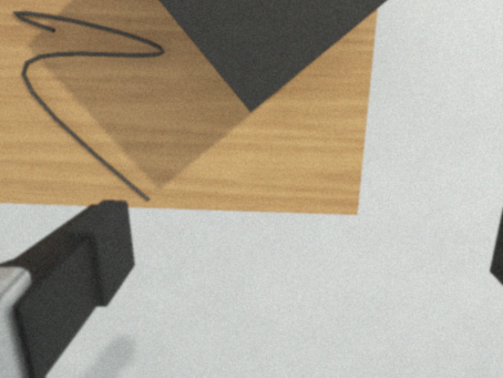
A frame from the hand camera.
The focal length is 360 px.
- At what distance from the camera does the point at <257, 153> appear?
- About 12.3 inches.
- Shift the hand to face the box @ <270, 6>: how much over and up or down?
- 0.5 inches left / 2.9 inches up.
- How far to go forward till I'm level with the point at <320, 9>?
- About 4.7 inches.
- what's the side-to-side gap from the fingers to the point at <257, 153>
- 1.0 inches left.
- How far is the box @ <270, 6> in front of your fingers, counting only the direction they point?
- About 4.7 inches.
- For this image, determine the depth of the point at <455, 286>.
- About 13.4 inches.
- Is the gripper pointing at the point at <320, 9> tightly enough, meaning within 1 inch?
- No.
- Is the point at <455, 286> positioned to the left or right of the gripper in this frame?
- Right.
